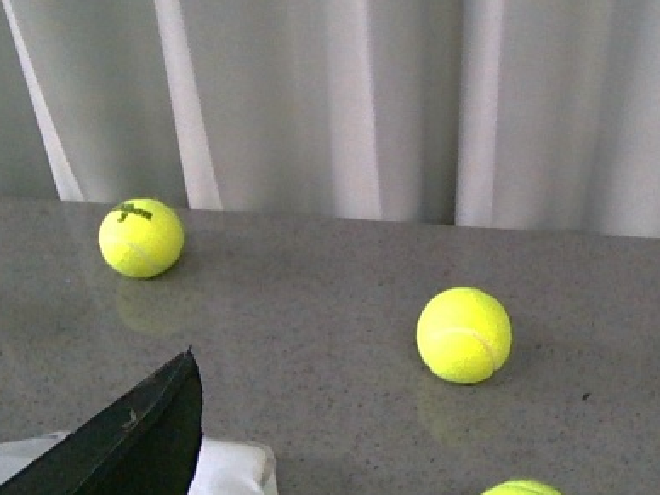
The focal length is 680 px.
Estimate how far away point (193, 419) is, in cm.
9.7
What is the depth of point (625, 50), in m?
0.604
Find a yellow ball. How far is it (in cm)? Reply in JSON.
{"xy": [142, 237], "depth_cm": 57.2}
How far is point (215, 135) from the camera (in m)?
0.666
